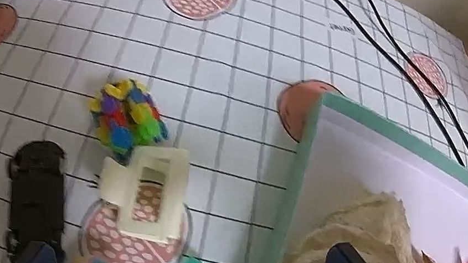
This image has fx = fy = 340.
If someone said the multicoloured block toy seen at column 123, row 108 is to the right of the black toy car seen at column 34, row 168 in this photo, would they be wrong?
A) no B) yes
A)

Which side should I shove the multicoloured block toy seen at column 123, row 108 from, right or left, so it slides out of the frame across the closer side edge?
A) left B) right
B)

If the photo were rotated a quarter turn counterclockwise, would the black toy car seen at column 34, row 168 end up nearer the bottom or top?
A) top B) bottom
B)

